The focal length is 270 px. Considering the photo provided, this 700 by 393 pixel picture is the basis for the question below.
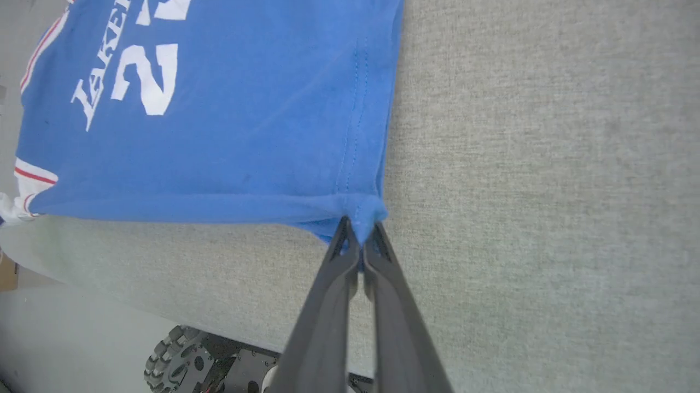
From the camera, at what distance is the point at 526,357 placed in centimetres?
12.4

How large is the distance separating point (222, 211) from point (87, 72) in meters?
0.229

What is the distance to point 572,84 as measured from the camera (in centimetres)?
11.2

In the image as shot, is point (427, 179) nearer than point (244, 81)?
Yes

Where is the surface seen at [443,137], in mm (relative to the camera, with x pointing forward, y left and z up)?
(131, -46, 28)

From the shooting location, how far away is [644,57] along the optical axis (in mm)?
104

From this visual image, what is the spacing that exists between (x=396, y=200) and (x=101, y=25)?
323mm

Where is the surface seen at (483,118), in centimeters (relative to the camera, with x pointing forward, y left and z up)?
(12.5, -6.2, 3.6)

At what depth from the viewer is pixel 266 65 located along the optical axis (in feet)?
0.533

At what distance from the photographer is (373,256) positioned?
0.085 m

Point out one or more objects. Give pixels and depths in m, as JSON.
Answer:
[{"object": "blue fabric", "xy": [246, 136], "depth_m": 0.166}]

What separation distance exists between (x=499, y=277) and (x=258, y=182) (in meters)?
0.136

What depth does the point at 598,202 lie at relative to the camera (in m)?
0.110

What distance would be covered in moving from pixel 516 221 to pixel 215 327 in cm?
22.7

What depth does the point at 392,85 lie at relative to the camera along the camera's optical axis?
0.135 m

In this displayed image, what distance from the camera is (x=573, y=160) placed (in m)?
0.112

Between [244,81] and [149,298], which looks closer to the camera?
[244,81]

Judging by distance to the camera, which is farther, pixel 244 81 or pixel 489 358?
pixel 244 81
